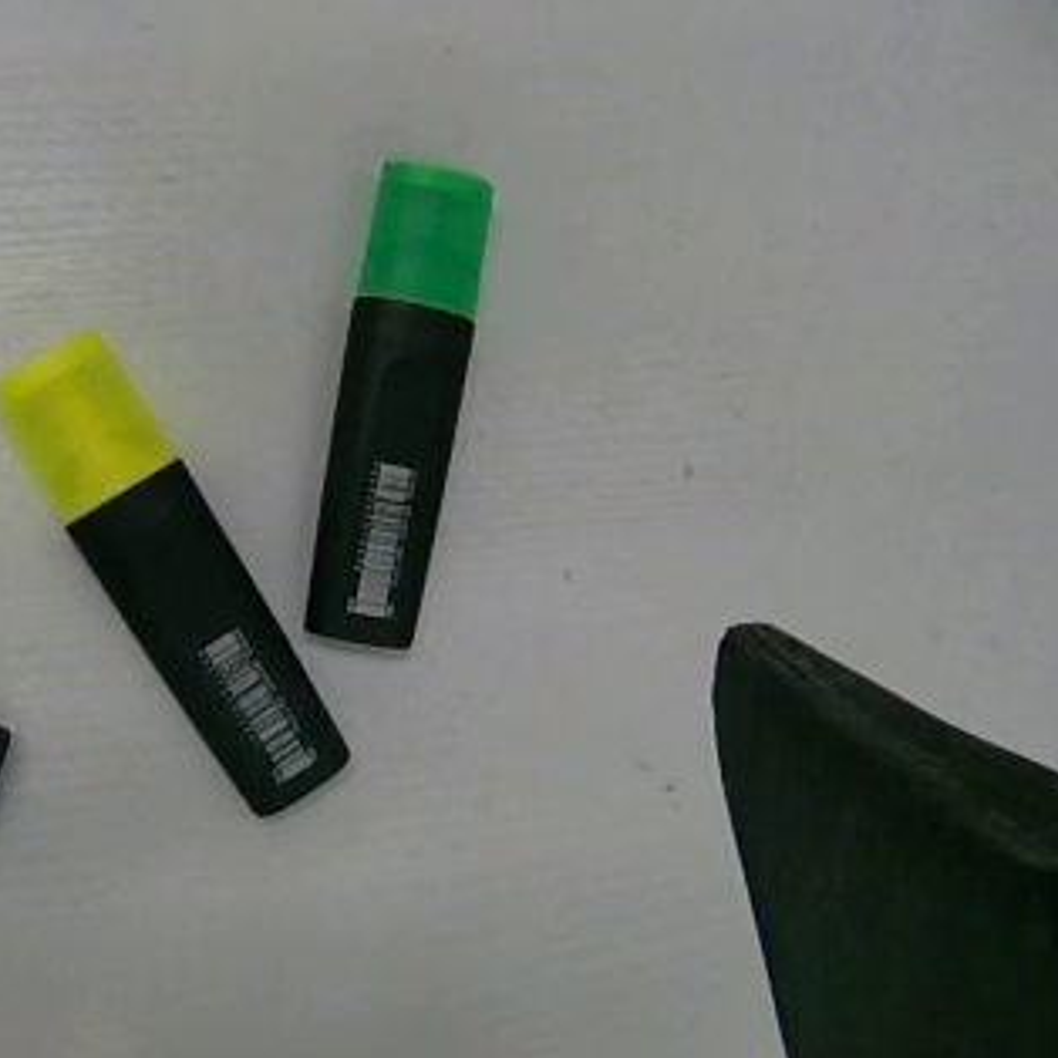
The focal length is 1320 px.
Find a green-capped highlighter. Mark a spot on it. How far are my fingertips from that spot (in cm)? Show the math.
Where the fingertips would meet: at (309, 642), depth ≈ 14.9 cm
Green-capped highlighter: at (412, 328), depth ≈ 28.0 cm
Forward = object depth - fingertip depth = 28.0 - 14.9 = 13.1 cm
Right of the fingertips ≈ 1.7 cm
Down from the fingertips ≈ -5.2 cm
Straight-line distance = sqrt(forward^2 + right^2 + down^2) = sqrt(13.1^2 + 1.7^2 + (-5.2)^2) = 14.2 cm
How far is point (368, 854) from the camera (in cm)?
28.3
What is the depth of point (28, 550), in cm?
27.2
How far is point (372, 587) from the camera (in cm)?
27.7
